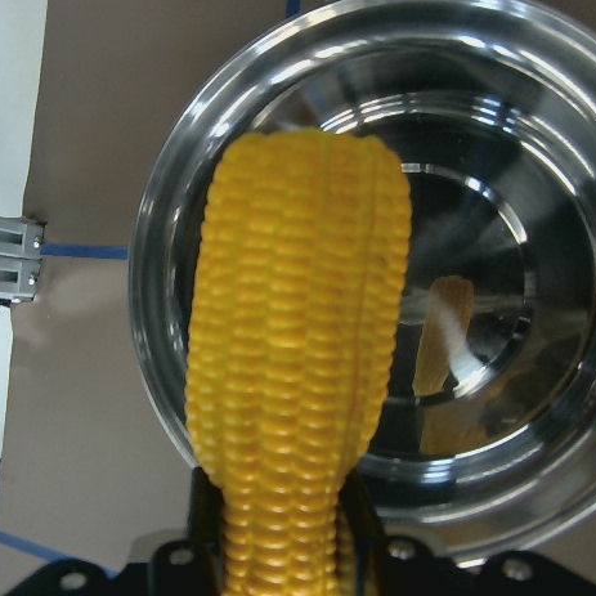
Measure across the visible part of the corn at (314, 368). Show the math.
Actual span ≈ 4.6 cm
Edge pixels: (188, 351), (388, 378)
Span in the image = √((388 - 188)² + (378 - 351)²) = 202 px
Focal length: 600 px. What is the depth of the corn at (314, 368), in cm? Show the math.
Distance from the camera = focal length · actual span / span in the image = 600 · 4.6 / 202 = 13.7 cm
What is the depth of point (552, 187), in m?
0.284
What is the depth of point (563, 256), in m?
0.289
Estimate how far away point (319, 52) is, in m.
0.277
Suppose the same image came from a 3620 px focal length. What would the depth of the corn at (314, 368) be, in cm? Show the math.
Distance from the camera = focal length · actual span / span in the image = 3620 · 4.6 / 202 = 82.4 cm
